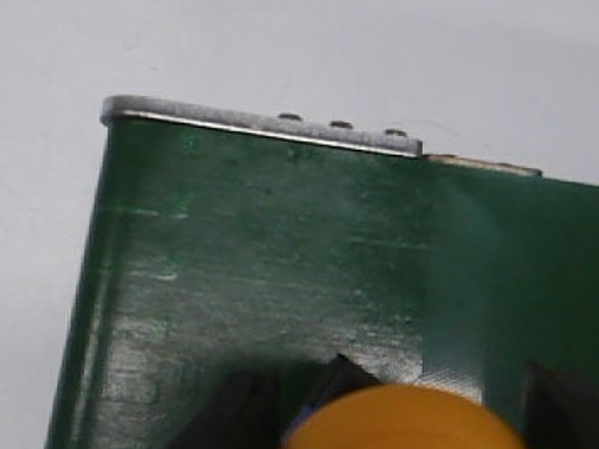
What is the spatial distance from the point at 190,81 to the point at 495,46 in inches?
4.27

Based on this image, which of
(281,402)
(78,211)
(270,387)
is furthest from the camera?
(78,211)

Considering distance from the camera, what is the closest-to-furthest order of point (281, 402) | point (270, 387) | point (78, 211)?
point (270, 387), point (281, 402), point (78, 211)

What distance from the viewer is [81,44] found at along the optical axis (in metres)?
0.288

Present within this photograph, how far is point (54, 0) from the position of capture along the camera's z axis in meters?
0.291

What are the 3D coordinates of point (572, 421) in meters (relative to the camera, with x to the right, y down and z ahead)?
(0.034, 0.025, 0.101)

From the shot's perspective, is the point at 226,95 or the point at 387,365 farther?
the point at 226,95

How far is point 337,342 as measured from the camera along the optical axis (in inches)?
7.94

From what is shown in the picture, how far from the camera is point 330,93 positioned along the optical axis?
28.8cm

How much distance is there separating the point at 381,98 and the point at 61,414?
15.1 cm

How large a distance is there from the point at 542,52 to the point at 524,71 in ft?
0.035

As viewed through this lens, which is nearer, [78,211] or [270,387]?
[270,387]

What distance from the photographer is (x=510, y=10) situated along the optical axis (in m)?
0.298

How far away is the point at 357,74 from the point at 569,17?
8.3cm

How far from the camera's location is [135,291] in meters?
0.202

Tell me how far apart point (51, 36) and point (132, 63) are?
0.089 feet

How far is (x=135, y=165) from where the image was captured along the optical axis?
0.208m

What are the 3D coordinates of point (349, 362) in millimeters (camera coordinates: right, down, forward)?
(10, 28, 168)

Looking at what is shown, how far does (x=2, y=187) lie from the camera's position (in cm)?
27.6

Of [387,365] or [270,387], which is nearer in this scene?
[270,387]

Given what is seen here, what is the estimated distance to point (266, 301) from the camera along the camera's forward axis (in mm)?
203

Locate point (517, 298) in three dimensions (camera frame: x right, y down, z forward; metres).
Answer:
(0.055, 0.019, 0.205)

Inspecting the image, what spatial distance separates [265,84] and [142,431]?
13.5cm
